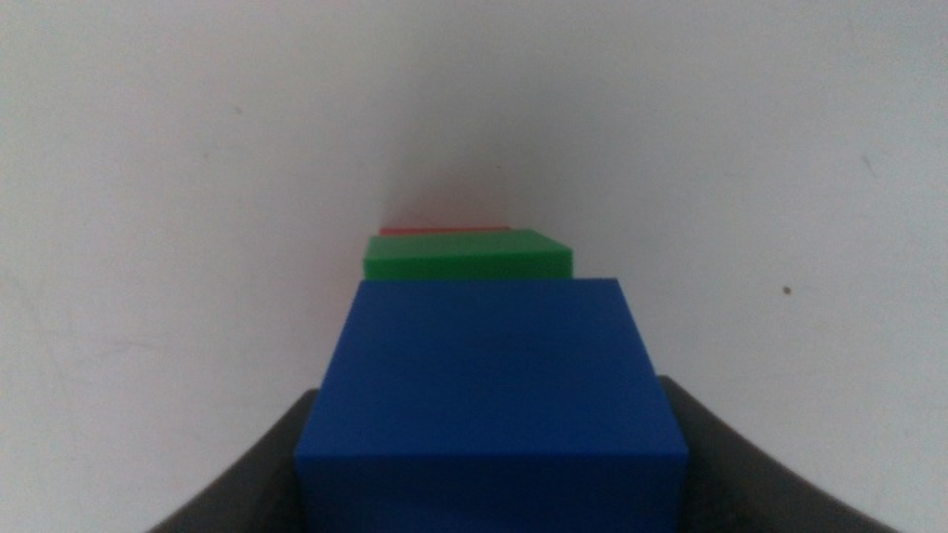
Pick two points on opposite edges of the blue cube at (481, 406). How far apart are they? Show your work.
Physical size ≈ 5.6 cm
Endpoints: (314, 406), (668, 406)
Size in the image = 668 - 314 = 354 px
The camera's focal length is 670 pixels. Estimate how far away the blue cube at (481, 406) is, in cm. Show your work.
Depth = focal length * physical size / size in the image = 670 * 5.6 / 354 = 10.6 cm
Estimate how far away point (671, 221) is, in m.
0.279
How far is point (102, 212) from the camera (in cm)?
24.9
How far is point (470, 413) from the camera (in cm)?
10.8
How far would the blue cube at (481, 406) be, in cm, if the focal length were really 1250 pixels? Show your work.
Depth = focal length * physical size / size in the image = 1250 * 5.6 / 354 = 19.8 cm
